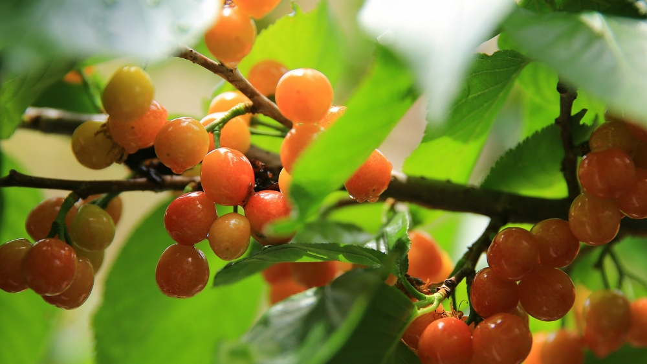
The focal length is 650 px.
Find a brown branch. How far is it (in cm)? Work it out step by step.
Pixel: (568, 138)
Endpoints: (563, 81), (572, 197)
Size in pixels = √((572 − 563)² + (197 − 81)²) = 116 px
True size ≈ 3.7 cm
Distance = focal length × true size / size in pixels = 650 × 3.7 / 116 = 20.7 cm
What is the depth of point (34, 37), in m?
0.14
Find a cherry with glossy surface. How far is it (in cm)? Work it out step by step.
Pixel: (304, 95)
Endpoints: (274, 94), (331, 98)
Size in pixels = √((331 − 274)² + (98 − 94)²) = 57 px
True size ≈ 1.5 cm
Distance = focal length × true size / size in pixels = 650 × 1.5 / 57 = 17.1 cm
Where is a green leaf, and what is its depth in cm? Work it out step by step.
Pixel: (297, 256)
Endpoints: (216, 274), (385, 254)
Size in pixels = √((385 − 216)² + (274 − 254)²) = 170 px
True size ≈ 4.8 cm
Distance = focal length × true size / size in pixels = 650 × 4.8 / 170 = 18.4 cm
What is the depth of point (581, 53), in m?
0.14
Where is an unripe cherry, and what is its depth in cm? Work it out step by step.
Pixel: (231, 36)
Endpoints: (222, 63), (239, 10)
Size in pixels = √((239 − 222)² + (63 − 10)²) = 56 px
True size ≈ 1.6 cm
Distance = focal length × true size / size in pixels = 650 × 1.6 / 56 = 18.6 cm
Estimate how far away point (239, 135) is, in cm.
19.8
